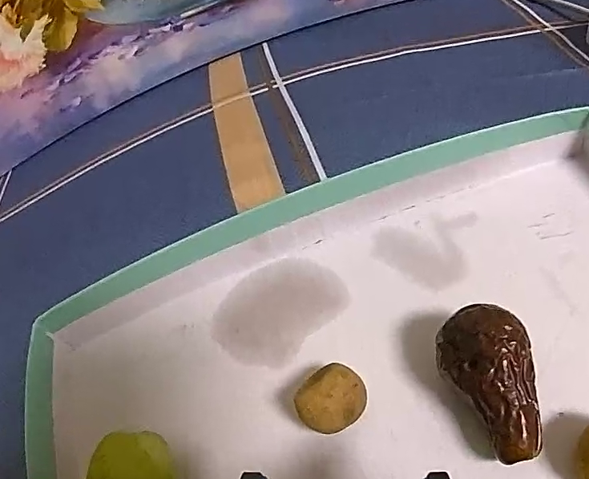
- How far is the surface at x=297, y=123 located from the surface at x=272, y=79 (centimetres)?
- 6.3 centimetres
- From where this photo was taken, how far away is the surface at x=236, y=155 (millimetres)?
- 273 millimetres
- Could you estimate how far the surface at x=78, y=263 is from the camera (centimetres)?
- 26.5 centimetres
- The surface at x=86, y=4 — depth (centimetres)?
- 31.6 centimetres
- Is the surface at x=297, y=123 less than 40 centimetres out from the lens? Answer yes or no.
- yes
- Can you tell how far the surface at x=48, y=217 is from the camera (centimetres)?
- 30.4 centimetres
